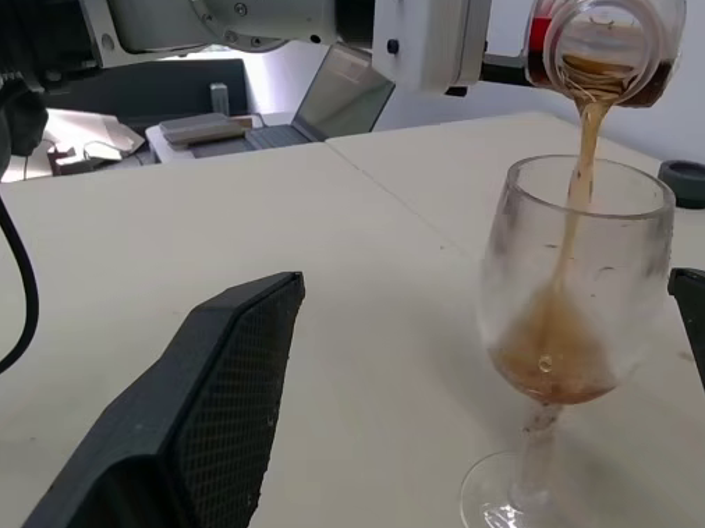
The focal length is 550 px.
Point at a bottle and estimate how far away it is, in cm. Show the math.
Position in the image: (602, 42)
Edge pixels: (528, 27), (677, 52)
Apparent size = √((677 − 528)² + (52 − 27)²) = 151 px
True size ≈ 5.0 cm
Depth = focal length × true size / apparent size = 550 × 5.0 / 151 = 18.2 cm
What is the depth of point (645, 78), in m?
0.18
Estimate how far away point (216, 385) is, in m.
0.07
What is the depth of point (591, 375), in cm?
20.4
